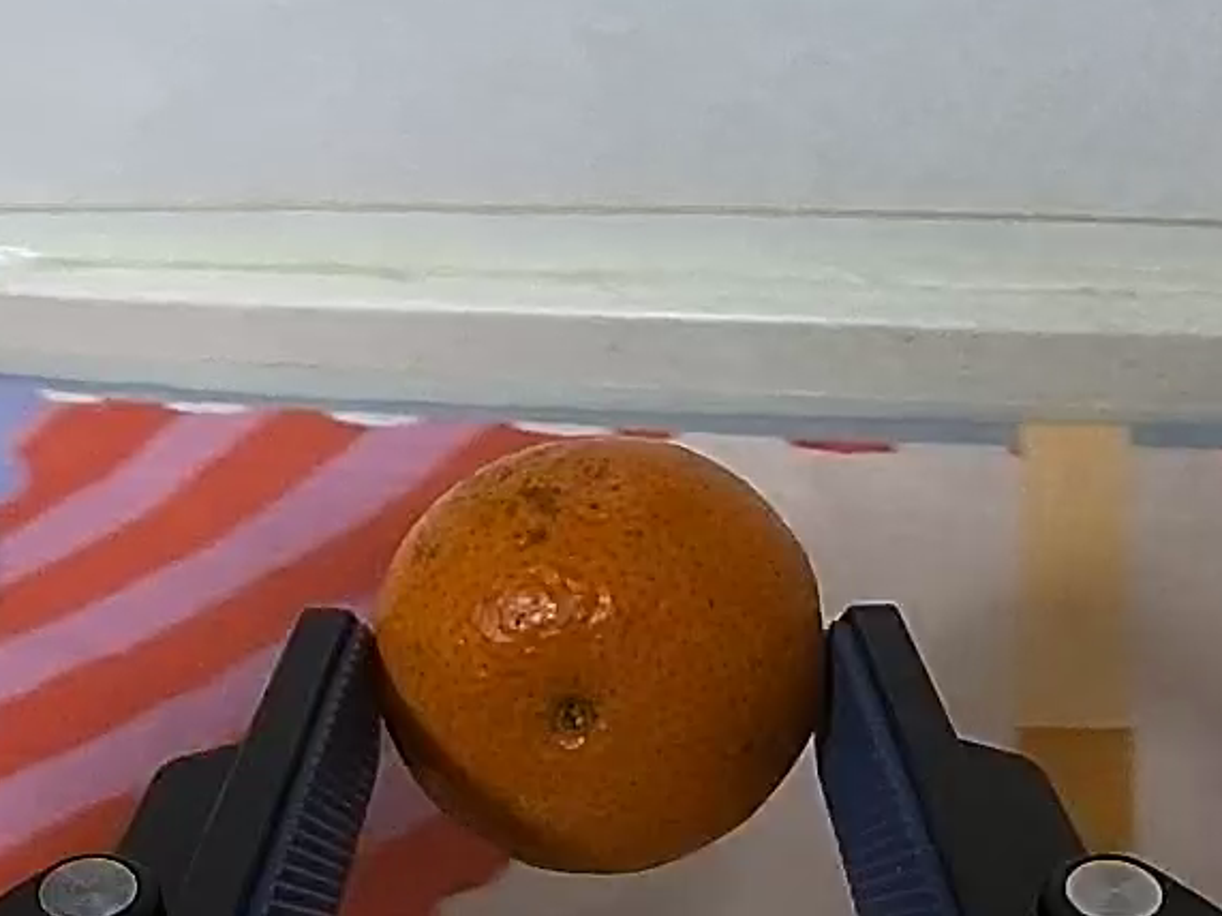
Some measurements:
Check whether the width of the orange at <596, 626> is under 0.82 inches. Answer: no
Find the depth of the orange at <596, 626>. Answer: 4.1 inches
